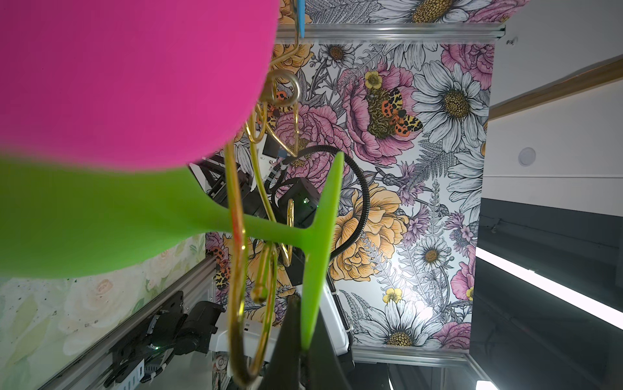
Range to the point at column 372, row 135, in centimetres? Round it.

Estimated at 76 cm.

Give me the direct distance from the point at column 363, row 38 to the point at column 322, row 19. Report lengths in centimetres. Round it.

Roughly 15 cm.

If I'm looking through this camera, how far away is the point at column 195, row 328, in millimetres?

I'd estimate 451 mm.

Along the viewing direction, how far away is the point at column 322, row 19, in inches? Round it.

Its depth is about 27 in.

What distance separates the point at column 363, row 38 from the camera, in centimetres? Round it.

Roughly 73 cm from the viewpoint.

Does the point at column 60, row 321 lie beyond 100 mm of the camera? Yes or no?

yes

